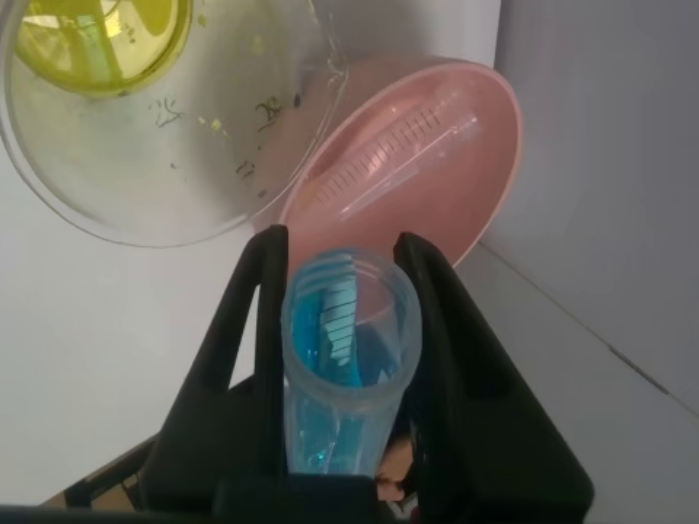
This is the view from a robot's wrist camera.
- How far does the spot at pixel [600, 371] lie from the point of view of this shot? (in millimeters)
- Roughly 395 mm.
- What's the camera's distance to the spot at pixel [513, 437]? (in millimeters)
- Roughly 73 mm.
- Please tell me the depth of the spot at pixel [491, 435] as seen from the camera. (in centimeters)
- Roughly 7.3 cm.
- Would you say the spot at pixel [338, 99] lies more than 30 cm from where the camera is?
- No.
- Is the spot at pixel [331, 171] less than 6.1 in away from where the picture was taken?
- No.
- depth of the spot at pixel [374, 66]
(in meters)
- Roughly 0.205 m.
